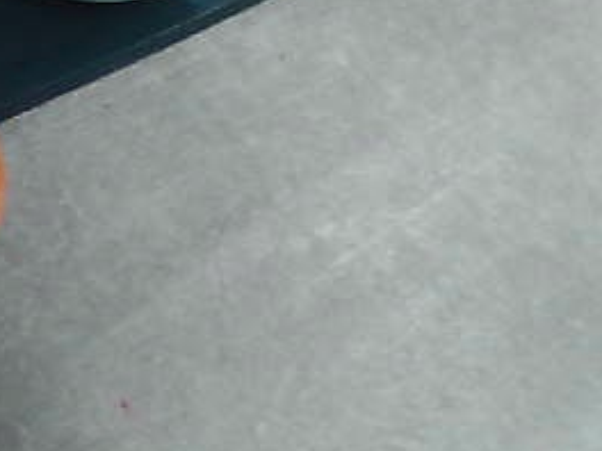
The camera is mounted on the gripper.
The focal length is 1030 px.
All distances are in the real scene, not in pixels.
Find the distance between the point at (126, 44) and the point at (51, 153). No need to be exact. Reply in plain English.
It comes to 6 centimetres.
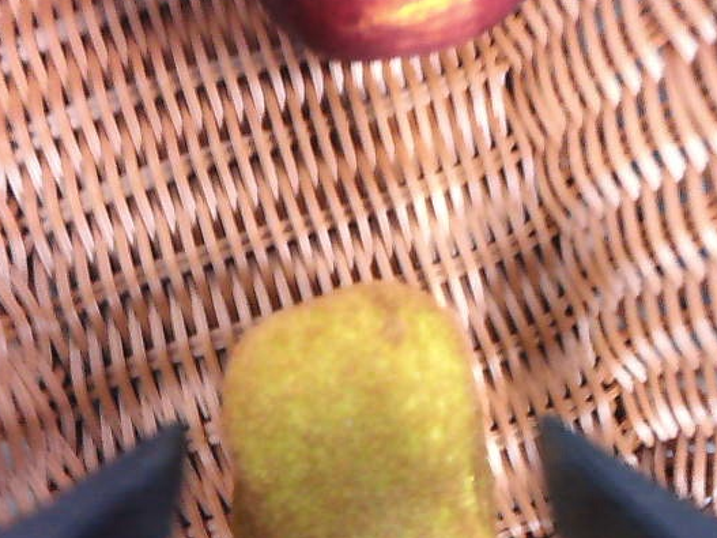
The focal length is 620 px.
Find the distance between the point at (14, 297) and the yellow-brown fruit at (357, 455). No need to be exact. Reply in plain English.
It comes to 10 centimetres.
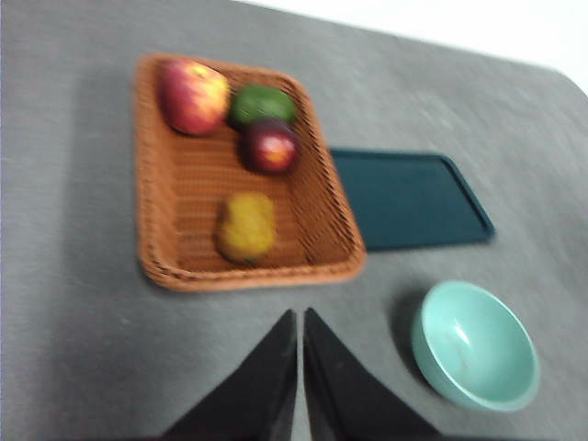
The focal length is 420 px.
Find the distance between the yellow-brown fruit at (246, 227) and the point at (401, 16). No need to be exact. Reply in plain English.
It comes to 69 centimetres.
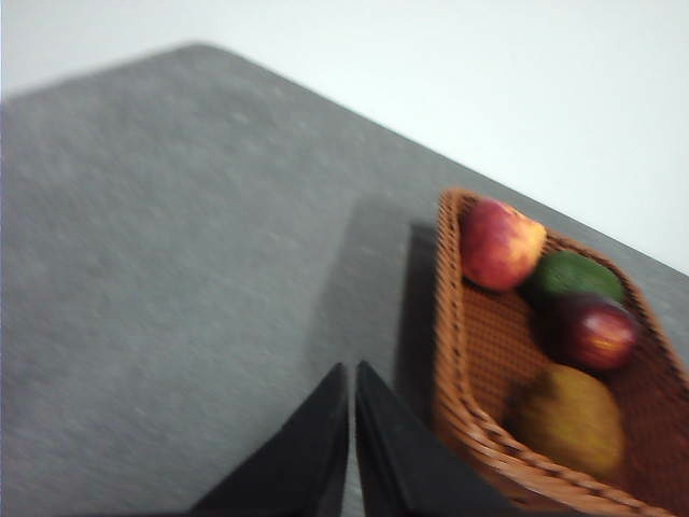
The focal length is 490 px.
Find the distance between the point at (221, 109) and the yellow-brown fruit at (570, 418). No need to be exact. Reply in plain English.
It comes to 43 centimetres.
